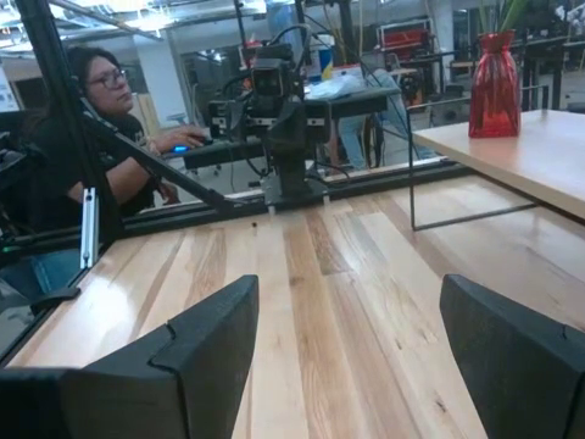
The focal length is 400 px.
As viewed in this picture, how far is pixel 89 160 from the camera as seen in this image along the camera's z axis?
0.72 meters

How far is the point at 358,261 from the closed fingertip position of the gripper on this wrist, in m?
0.43

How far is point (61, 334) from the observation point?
48.8 centimetres

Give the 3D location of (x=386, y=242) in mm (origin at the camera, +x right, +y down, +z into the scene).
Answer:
(138, 33, 567)

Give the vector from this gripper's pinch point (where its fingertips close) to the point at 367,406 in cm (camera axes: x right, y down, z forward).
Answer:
(4.3, 12.7, 19.7)

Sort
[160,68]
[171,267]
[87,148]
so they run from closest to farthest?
[171,267], [87,148], [160,68]

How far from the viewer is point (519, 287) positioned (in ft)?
1.35

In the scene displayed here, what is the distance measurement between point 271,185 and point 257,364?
0.47m

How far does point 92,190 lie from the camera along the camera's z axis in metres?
0.73

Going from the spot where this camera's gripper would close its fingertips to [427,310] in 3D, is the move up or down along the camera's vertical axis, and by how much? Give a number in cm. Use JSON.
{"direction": "down", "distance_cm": 7.6}

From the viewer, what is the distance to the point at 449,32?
4.70 meters

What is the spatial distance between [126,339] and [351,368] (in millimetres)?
263

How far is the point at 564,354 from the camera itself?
0.200 ft

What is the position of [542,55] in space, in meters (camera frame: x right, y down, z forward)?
(2.750, -1.800, 4.173)

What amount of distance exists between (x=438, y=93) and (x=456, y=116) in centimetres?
49.0

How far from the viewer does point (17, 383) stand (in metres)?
0.04

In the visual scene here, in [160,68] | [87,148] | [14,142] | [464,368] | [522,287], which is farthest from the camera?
[160,68]

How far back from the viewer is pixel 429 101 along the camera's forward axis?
491.5 centimetres

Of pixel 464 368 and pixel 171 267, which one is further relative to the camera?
pixel 171 267

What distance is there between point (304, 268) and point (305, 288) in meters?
0.05

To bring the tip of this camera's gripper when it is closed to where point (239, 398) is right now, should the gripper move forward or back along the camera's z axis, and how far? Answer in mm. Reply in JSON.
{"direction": "back", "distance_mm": 18}

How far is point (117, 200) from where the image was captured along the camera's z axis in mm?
781

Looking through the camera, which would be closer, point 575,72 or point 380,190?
point 380,190

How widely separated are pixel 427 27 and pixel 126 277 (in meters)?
5.11

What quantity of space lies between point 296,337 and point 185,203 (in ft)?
1.80

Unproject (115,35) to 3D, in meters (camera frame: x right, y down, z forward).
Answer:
(-1.769, -1.836, 4.043)

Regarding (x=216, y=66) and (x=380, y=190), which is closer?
(x=380, y=190)
